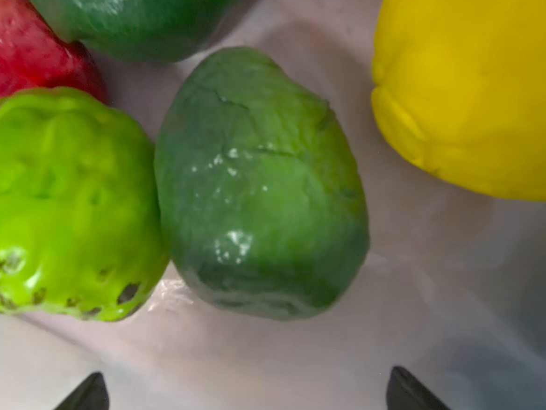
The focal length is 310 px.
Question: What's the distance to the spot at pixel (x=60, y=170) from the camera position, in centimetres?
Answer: About 7.6cm.

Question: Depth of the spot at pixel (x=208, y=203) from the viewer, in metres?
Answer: About 0.076m.

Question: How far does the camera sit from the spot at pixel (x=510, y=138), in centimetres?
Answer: About 7.1cm.

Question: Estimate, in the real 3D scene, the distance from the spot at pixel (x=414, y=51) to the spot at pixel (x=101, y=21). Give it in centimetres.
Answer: About 8.7cm.

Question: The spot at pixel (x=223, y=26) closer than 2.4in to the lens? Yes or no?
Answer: No.

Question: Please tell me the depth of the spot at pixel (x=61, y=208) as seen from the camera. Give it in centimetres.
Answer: About 7.5cm.

